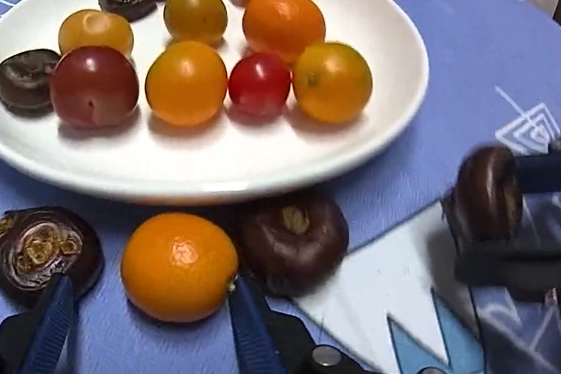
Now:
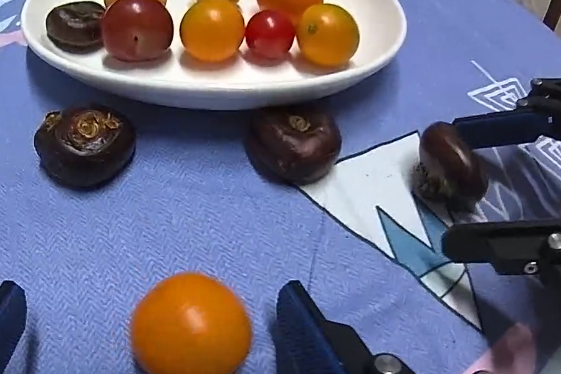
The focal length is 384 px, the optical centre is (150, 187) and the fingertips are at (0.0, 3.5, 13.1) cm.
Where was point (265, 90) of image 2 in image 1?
[252, 178]
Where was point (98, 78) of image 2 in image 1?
[36, 175]
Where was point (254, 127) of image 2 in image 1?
[240, 230]
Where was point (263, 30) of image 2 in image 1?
[251, 83]
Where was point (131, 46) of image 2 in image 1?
[87, 114]
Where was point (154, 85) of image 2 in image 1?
[113, 175]
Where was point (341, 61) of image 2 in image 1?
[350, 116]
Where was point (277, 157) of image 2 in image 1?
[266, 272]
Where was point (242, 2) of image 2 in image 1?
[227, 35]
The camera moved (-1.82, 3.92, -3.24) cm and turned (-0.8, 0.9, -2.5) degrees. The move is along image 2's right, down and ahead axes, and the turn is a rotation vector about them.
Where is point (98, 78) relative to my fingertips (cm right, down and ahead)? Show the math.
Match in image 1: (36, 175)
Lens distortion: small
Corrected for the turn = (36, 175) rotated by (0.8, -0.9, 2.5) degrees = (30, 164)
Parallax in y = 164 − 78 = 86 px
Pixels from centre = 164 − 187 = -23 px
Depth = (focal length × move down − pixels from centre × move ahead) ÷ parallax = (384 × 3.92 − (-23) × (-3.24)) ÷ 86 = (1505.28 − 74.52) ÷ 86 = 1430.76 ÷ 86 = 16.6 cm
Right of the camera ≈ -2.3 cm
Down from the camera ≈ -4.9 cm
From the fingertips = (right, down, depth) − fingertips = (-2.3, -4.9, 16.6) − (0.0, 3.5, 13.1) = (-2.3, -8.4, 3.5) cm
Between the fingers? no
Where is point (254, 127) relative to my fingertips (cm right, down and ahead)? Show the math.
Match in image 1: (240, 230)
Lens distortion: small
Corrected for the turn = (240, 230) rotated by (0.8, -0.9, 2.5) degrees = (232, 228)
Parallax in y = 228 − 127 = 101 px
Pixels from centre = 228 − 187 = 41 px
Depth = (focal length × move down − pixels from centre × move ahead) ÷ parallax = (384 × 3.92 − 41 × (-3.24)) ÷ 101 = (1505.28 − (-132.84)) ÷ 101 = 1638.12 ÷ 101 = 16.2 cm
Right of the camera = (x − centre x) × depth ÷ focal length = (254 − 150) × 16.2 ÷ 384 = 4.4 cm
Down from the camera = (y − centre y) × depth ÷ focal length = (127 − 187) × 16.2 ÷ 384 = -2.5 cm
From the fingertips = (right, down, depth) − fingertips = (4.4, -2.5, 16.2) − (0.0, 3.5, 13.1) = (4.4, -6.0, 3.1) cm
Between the fingers? no
